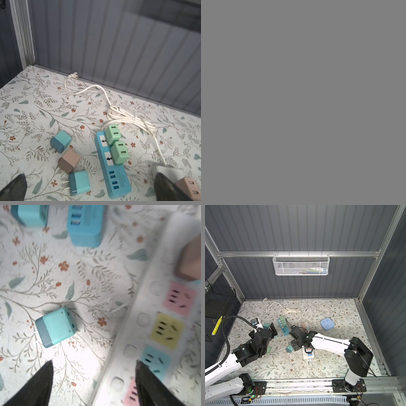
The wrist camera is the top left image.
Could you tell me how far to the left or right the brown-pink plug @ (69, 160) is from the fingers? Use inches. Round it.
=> My estimate is 2 in to the left.
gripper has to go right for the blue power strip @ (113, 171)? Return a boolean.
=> true
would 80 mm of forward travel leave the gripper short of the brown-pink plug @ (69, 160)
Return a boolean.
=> true
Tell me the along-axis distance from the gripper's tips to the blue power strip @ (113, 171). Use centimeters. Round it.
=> Something like 16 cm.
